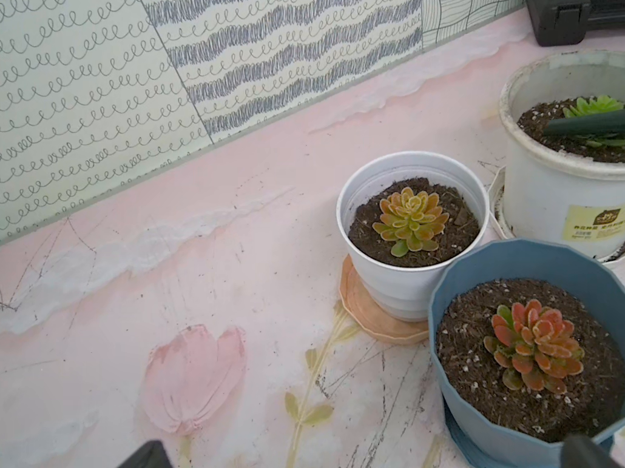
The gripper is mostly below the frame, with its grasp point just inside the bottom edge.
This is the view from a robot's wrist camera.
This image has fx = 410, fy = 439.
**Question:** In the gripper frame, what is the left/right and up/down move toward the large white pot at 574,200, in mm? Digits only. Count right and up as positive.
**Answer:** 181, -51

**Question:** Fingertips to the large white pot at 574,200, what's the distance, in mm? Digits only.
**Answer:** 326

